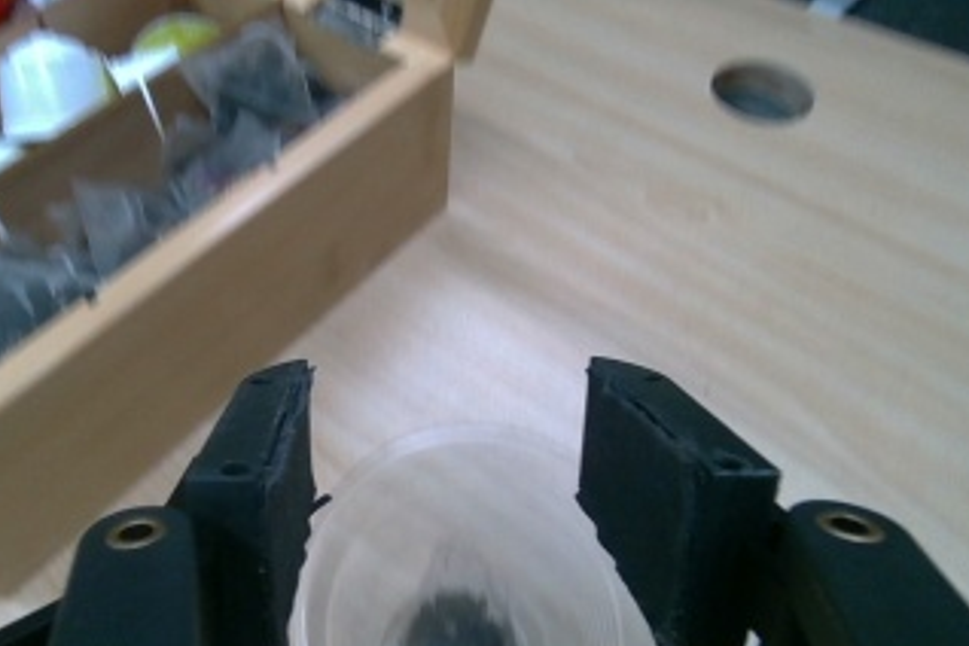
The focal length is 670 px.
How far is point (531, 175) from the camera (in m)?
0.309
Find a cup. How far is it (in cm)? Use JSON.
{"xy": [53, 80], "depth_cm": 24.6}
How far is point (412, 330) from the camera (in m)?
0.266
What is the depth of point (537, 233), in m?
0.291
